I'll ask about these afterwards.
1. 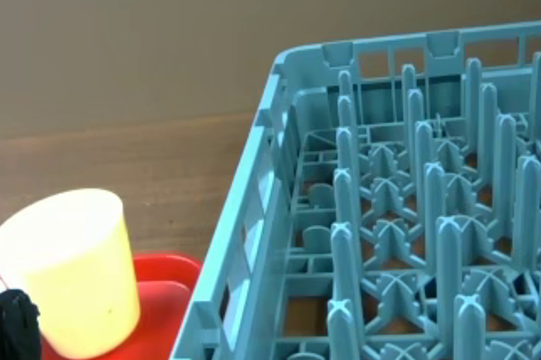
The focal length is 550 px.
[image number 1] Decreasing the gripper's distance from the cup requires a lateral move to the left.
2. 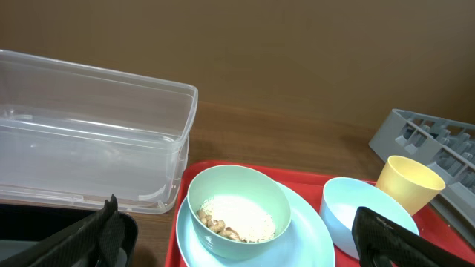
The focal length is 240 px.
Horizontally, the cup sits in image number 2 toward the right.
